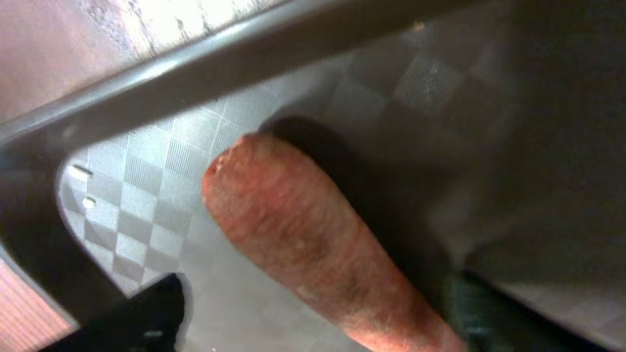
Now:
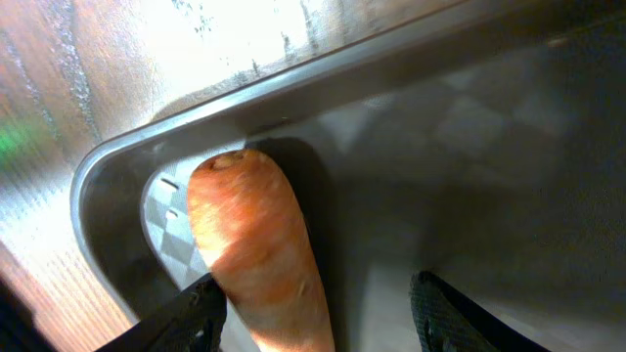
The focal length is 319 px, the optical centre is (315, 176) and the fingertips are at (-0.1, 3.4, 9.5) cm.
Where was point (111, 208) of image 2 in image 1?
[18, 197]
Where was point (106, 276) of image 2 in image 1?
[24, 270]
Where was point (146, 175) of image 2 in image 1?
[56, 161]
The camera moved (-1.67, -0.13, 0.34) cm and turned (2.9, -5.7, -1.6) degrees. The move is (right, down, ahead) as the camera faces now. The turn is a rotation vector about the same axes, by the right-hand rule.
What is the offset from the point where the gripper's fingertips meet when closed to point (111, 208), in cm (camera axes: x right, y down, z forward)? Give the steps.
Match in image 1: (18, 197)
Lens distortion: small
Without the rotation = (18, 197) rotated by (-2.9, 5.7, 1.6) degrees = (71, 204)
Shift in x = 71 − 111 = -40 px
Pixels from centre = 71 − 315 = -244 px
Depth = (focal length × move right − pixels from centre × move ahead) ÷ shift = (319 × (-1.67) − (-244) × 0.34) ÷ (-40) = (-532.73 − (-82.96)) ÷ (-40) = -449.77 ÷ (-40) = 11.2 cm
Right of the camera = (x − centre x) × depth ÷ focal length = (111 − 315) × 11.2 ÷ 319 = -7.2 cm
Down from the camera = (y − centre y) × depth ÷ focal length = (208 − 176) × 11.2 ÷ 319 = 1.1 cm
Offset = (right, down, depth) − fingertips = (-7.2, 1.1, 11.2) − (-0.1, 3.4, 9.5) = (-7.1, -2.3, 1.7) cm
Between the fingers? no
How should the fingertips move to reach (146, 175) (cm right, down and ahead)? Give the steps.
Match in image 1: (56, 161)
Lens distortion: small
Without the rotation = (56, 161) rotated by (-2.9, 5.7, 1.6) degrees = (105, 171)
Shift in x = 105 − 146 = -41 px
Pixels from centre = 105 − 315 = -210 px
Depth = (focal length × move right − pixels from centre × move ahead) ÷ shift = (319 × (-1.67) − (-210) × 0.34) ÷ (-41) = (-532.73 − (-71.4)) ÷ (-41) = -461.33 ÷ (-41) = 11.3 cm
Right of the camera = (x − centre x) × depth ÷ focal length = (146 − 315) × 11.3 ÷ 319 = -6.0 cm
Down from the camera = (y − centre y) × depth ÷ focal length = (175 − 176) × 11.3 ÷ 319 = 0.0 cm
Offset = (right, down, depth) − fingertips = (-6.0, 0.0, 11.3) − (-0.1, 3.4, 9.5) = (-5.9, -3.4, 1.8) cm
Between the fingers? no
